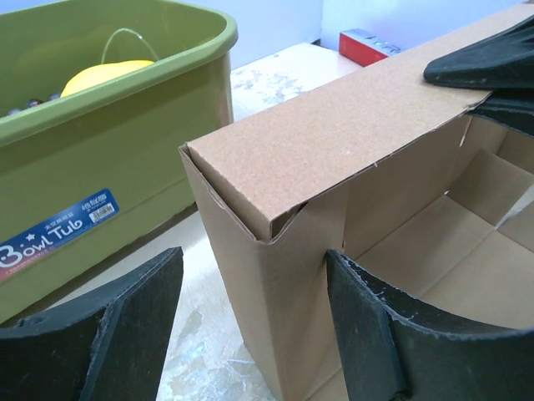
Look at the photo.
> would the yellow mango-shaped fruit at [93, 75] travel farther from the camera or closer to it on its way to the box at [332, 167]?
closer
> Seen in the photo, is the box at [332, 167] positioned left or right of the yellow mango-shaped fruit at [93, 75]?
right
> The yellow mango-shaped fruit at [93, 75] stays where it is. Does the box at [332, 167] need to move up or down in the image to get there?
up
